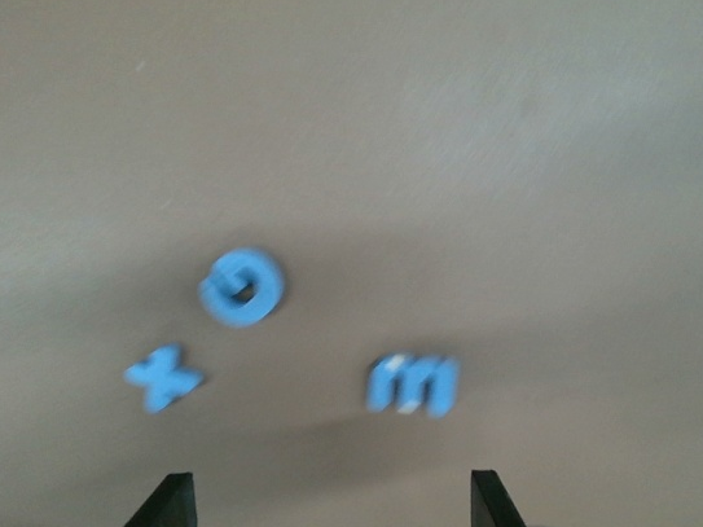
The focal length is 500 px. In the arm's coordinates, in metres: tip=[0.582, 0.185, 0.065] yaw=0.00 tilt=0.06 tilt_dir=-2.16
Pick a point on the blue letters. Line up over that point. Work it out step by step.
Blue letters: pixel (242, 286)
Spot straight below the gripper: (346, 403)
Gap right in the picture ~ -0.044 m
Gap up in the picture ~ 0.056 m
Picture right, in the arm's axes = (cos(yaw), sin(yaw)) = (cos(0.00), sin(0.00)) = (1.000, 0.000)
Picture up, in the arm's axes = (-sin(yaw), cos(yaw)) = (0.000, 1.000)
Move = gap right * picture right + gap up * picture up = -0.044 * (1.000, 0.000) + 0.056 * (0.000, 1.000) = (-0.044, 0.056) m
Goal = tip + move = (0.582, 0.185) + (-0.044, 0.056) = (0.538, 0.241) m
Distance to move = sqrt((-0.044)**2 + 0.056**2) = 0.071 m
Already lined up (within 0.02 m)? 0.071 >= 0.02, so no
